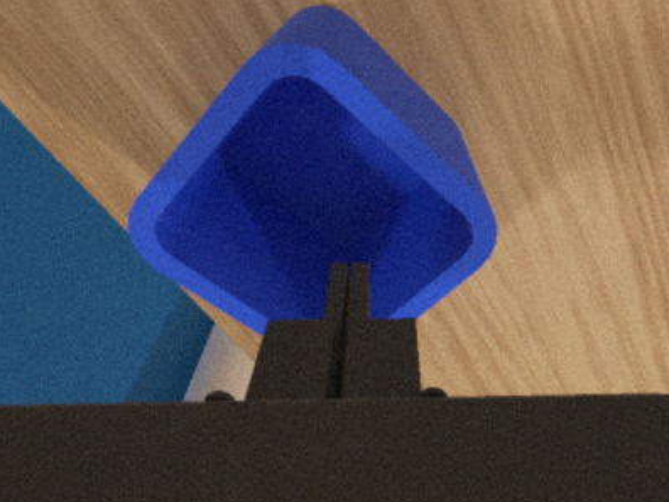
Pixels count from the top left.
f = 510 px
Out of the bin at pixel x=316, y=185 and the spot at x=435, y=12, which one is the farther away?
The bin at pixel x=316, y=185
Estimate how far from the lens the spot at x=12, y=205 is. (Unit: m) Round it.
0.64 metres
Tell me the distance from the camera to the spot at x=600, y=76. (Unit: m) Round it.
0.20 metres
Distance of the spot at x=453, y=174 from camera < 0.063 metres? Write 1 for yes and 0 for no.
0
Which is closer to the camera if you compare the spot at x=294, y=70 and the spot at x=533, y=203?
The spot at x=294, y=70
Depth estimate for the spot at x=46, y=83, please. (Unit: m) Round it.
0.22 metres
